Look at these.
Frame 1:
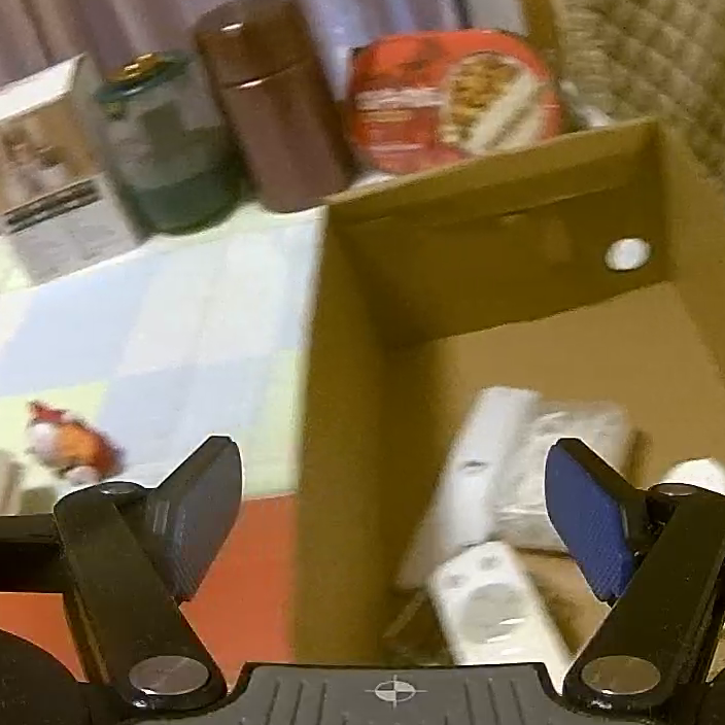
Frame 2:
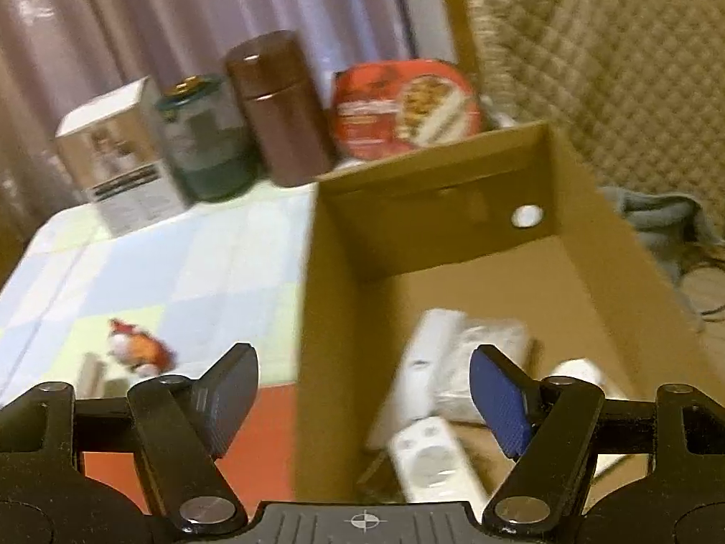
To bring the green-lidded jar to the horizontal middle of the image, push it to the right.
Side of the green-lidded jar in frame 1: left.
